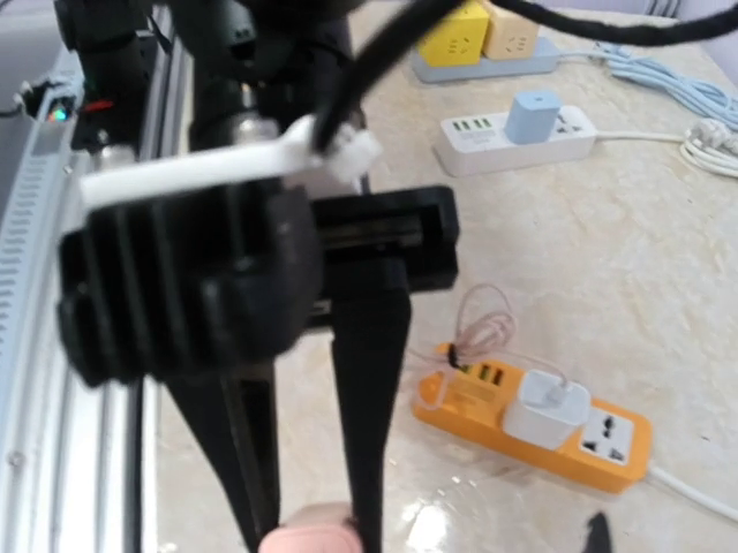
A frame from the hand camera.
Prompt: Which one is less deep in the scene, the surface at (130, 233) or the surface at (78, 421)? Use a full sentence.
Response: Comparing how far the surface at (130, 233) and the surface at (78, 421) are from the camera, the nearer is the surface at (130, 233).

Prompt: Are the camera and the surface at (609, 233) less than 90cm apart?
Response: yes

Prompt: Camera distance of the surface at (492, 423)? Measure in cm. Use a full sentence.
Response: Seen from the camera, the surface at (492, 423) lies at a depth of 36.3cm.

Prompt: I need to know: is the surface at (690, 145) over 28cm from the camera?
Response: yes

